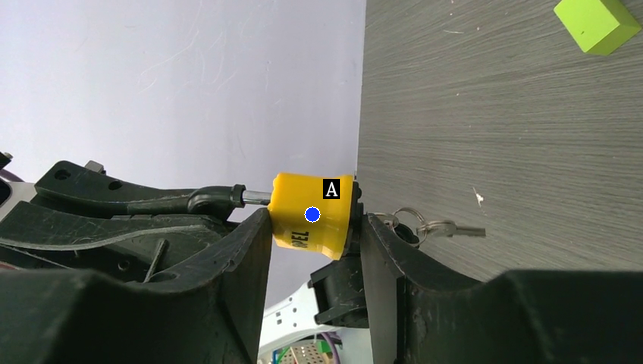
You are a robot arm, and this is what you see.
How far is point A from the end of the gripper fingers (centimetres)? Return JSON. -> {"value_cm": 1.5}
